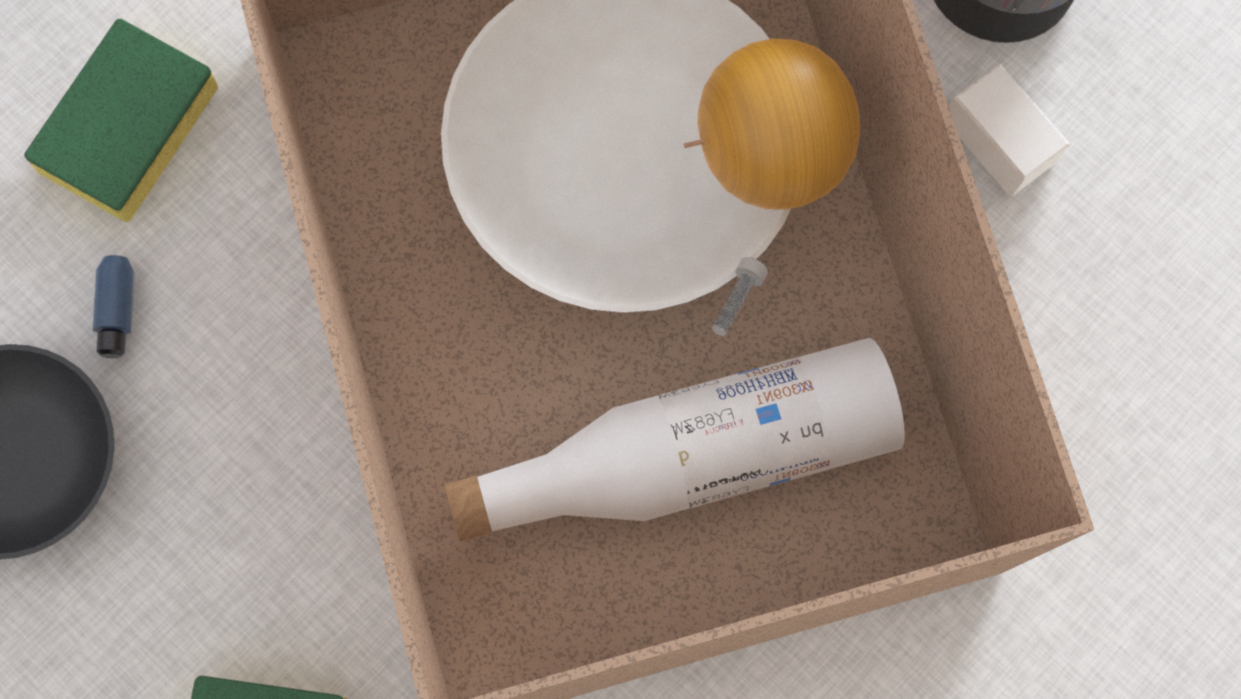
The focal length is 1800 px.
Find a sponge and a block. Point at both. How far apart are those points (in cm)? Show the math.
Sponge: pixel (122, 120), depth ≈ 96.3 cm
Block: pixel (1006, 130), depth ≈ 97.1 cm
Difference in the image plane ≈ 47.4 cm
Depth difference = 97.1 - 96.3 = 0.8 cm
Distance = √(difference in the image plane² + depth difference²) = √(47.4² + 0.8²) = 47.4 cm
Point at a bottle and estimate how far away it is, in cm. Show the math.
Location: (699, 444)
Opposite edges: (452, 513), (896, 390)
Span in the image = √((896 - 452)² + (513 - 390)²) = 461 px
Physical span ≈ 23.1 cm
Depth = focal length · physical span / span in the image = 1800 · 23.1 / 461 = 90.2 cm
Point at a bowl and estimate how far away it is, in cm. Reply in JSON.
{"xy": [600, 150], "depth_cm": 98.9}
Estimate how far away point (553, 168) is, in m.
0.985
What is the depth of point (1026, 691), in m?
0.934
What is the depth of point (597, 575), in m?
0.938
